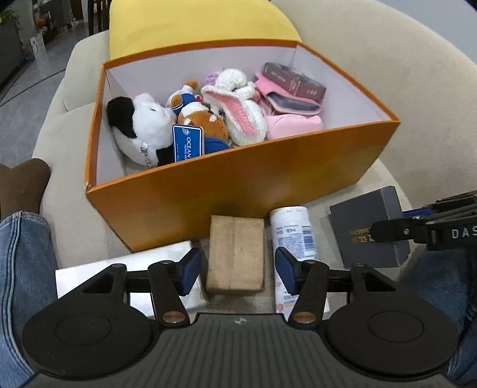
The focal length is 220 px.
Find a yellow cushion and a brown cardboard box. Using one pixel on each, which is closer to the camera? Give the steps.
Yellow cushion: pixel (190, 27), depth ~ 29.7 cm
Brown cardboard box: pixel (235, 254), depth ~ 14.1 cm
Depths: 14.1 < 29.7
Closer to the camera: brown cardboard box
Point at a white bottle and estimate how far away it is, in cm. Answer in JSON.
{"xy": [294, 235], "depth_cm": 20.8}
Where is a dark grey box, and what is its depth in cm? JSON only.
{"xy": [366, 226], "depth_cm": 19.2}
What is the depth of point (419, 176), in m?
0.287
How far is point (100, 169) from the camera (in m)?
0.145
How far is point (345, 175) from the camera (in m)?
0.246
